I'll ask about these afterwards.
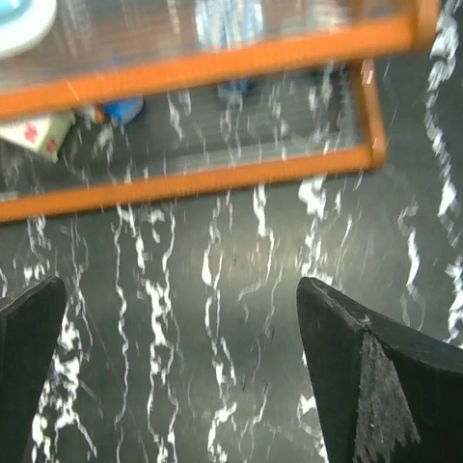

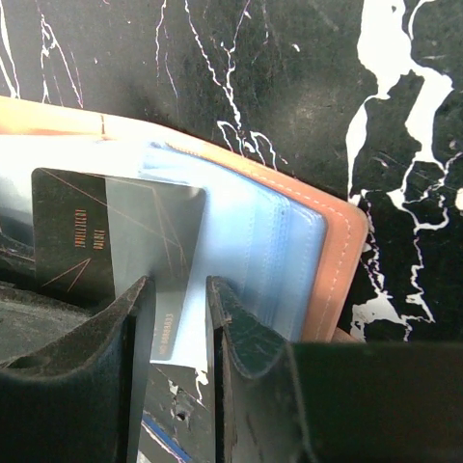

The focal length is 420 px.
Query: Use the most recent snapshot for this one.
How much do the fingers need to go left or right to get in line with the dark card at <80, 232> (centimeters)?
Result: Left by 3.1 cm.
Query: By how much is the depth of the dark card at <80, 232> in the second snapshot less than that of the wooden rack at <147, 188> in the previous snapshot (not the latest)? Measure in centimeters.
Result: 28.1 cm.
